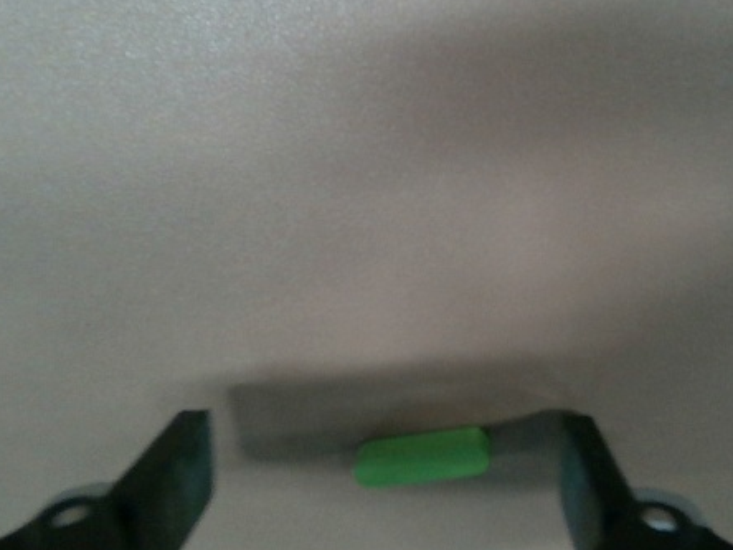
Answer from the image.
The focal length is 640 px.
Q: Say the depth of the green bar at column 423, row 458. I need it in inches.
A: ~5.8 inches
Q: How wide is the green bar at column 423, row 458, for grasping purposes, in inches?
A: ~0.4 inches
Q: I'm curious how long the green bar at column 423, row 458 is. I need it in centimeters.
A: ~3.1 centimeters
